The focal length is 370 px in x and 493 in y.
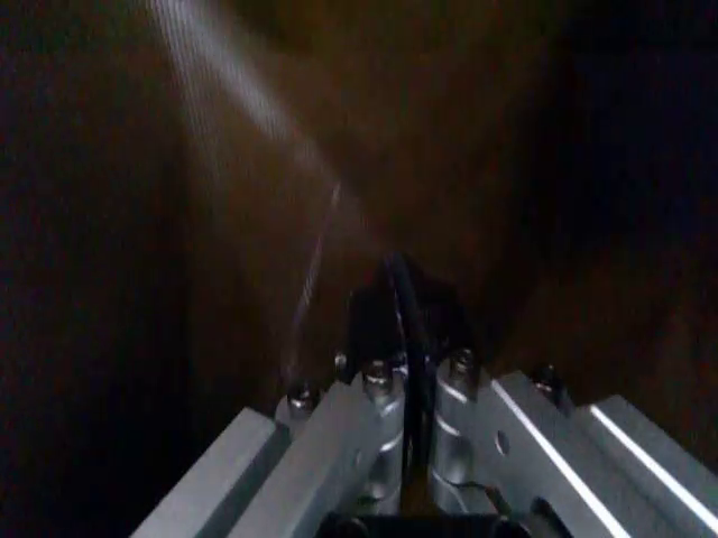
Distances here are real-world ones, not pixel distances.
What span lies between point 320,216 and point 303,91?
0.126ft

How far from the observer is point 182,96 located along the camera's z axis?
0.434 feet

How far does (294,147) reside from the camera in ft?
0.48

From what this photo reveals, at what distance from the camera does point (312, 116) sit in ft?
0.47

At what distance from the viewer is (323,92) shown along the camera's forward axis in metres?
0.14

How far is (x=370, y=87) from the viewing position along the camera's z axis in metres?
0.15

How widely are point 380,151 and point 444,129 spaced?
28 mm

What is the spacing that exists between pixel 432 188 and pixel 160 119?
0.360ft

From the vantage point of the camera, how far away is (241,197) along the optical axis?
0.15 m

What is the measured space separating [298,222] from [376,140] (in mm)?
41

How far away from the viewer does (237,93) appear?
13.6 centimetres

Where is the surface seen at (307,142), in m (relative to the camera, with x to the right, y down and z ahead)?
(-0.018, -0.039, 0.146)

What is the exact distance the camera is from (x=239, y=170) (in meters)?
0.14

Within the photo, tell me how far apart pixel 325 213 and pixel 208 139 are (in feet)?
0.17

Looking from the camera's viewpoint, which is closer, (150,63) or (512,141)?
(150,63)

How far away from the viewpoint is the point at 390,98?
0.15 metres

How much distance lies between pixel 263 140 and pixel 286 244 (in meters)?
0.03

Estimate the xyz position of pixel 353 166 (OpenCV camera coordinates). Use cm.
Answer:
(0.0, -3.3, 15.1)

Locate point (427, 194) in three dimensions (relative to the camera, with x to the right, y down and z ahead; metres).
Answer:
(0.033, -0.025, 0.160)
